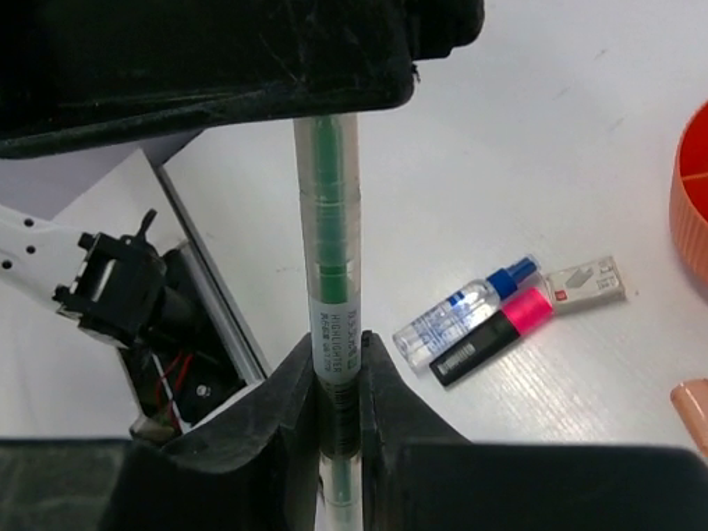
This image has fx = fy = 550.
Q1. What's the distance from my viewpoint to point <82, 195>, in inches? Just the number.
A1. 29

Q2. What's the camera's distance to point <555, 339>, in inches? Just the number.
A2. 16

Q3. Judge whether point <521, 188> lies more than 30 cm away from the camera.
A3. yes

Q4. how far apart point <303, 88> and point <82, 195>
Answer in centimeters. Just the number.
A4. 76

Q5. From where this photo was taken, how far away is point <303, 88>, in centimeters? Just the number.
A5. 7

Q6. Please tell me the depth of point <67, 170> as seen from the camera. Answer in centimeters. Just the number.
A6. 70

